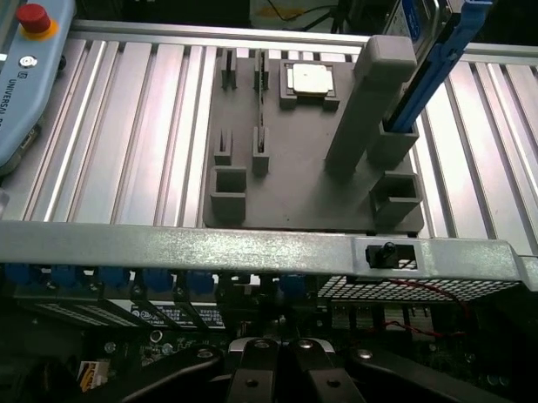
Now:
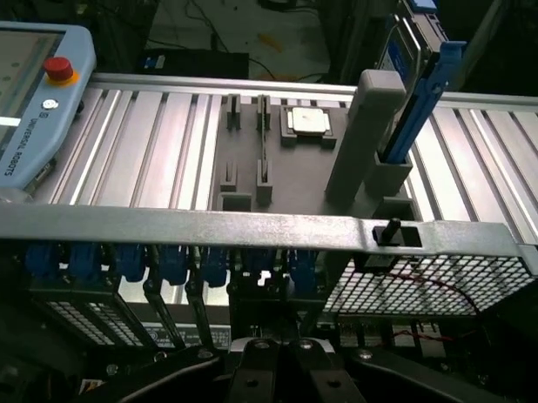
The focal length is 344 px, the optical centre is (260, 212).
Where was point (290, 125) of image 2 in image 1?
[290, 85]
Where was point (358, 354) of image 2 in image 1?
on the gripper
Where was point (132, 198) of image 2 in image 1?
[123, 169]
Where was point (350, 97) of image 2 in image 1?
[357, 49]
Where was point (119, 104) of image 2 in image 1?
[105, 58]
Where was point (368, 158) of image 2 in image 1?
[372, 128]
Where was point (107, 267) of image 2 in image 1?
[91, 272]
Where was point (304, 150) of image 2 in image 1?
[304, 112]
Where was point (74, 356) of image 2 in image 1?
[71, 339]
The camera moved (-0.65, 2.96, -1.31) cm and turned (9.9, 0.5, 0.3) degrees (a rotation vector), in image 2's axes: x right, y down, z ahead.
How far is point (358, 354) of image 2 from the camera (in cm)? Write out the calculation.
Same point in image 1: it moves with the camera, so can't triangulate
Depth by eye ≈ 10.1 cm
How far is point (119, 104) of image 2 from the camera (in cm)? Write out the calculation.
Same point in image 1: (105, 58)
Lens distortion: small
With the camera's turn undone = (105, 58) rotated by (-9.9, -0.5, -0.3) degrees = (110, 125)
Parallax in y = 125 − 104 = 21 px
Pixels from centre = 125 − 212 = -87 px
Depth = (focal length × move down − pixels from centre × move ahead) / parallax = (344 × 2.96 − (-87) × (-1.31)) / 21 = (1018.24 − 113.97) / 21 = 904.27 / 21 = 43.1 cm
